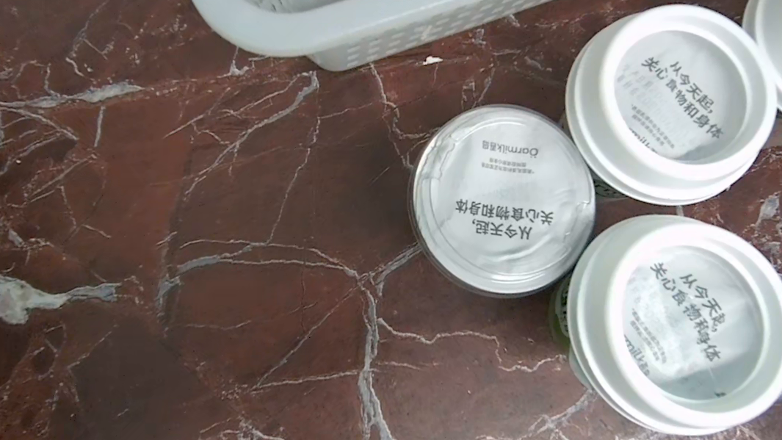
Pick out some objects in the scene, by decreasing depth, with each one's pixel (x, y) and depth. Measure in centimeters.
1. white lidded jar: [501, 202], 20.0 cm
2. white lidded jar: [669, 105], 19.0 cm

